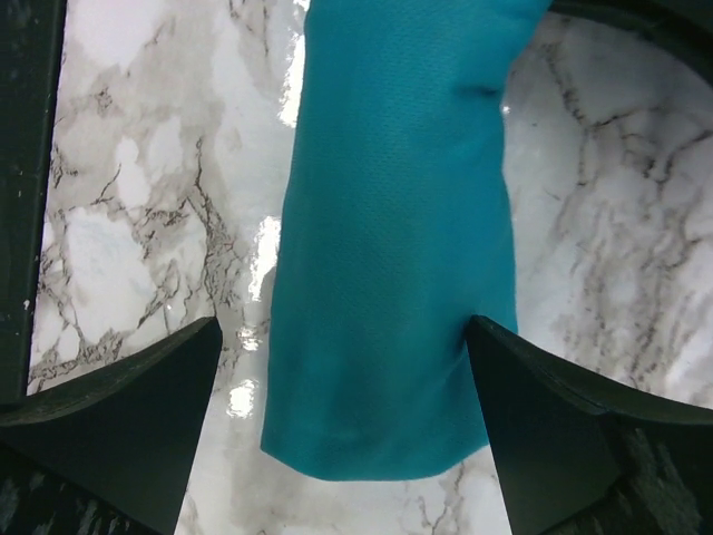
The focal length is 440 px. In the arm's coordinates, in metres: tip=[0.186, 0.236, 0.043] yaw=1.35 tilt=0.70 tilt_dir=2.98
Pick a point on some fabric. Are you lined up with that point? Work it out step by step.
Fabric: pixel (397, 242)
Going straight down, the gripper lands at: (341, 327)
Error right in the image ~ 0.019 m
Error up in the image ~ 0.031 m
Image right, in the arm's axes = (cos(yaw), sin(yaw)) = (cos(1.35), sin(1.35)) = (0.219, 0.976)
Image up, in the arm's axes = (-sin(yaw), cos(yaw)) = (-0.976, 0.219)
Move = error right * image right + error up * image up = 0.019 * (0.219, 0.976) + 0.031 * (-0.976, 0.219) = (-0.026, 0.025) m
Target = tip + move = (0.186, 0.236) + (-0.026, 0.025) = (0.160, 0.261) m
Length of the move = sqrt((-0.026)**2 + 0.025**2) = 0.036 m
Lined up (within 0.02 m)? 0.036 >= 0.02, so no
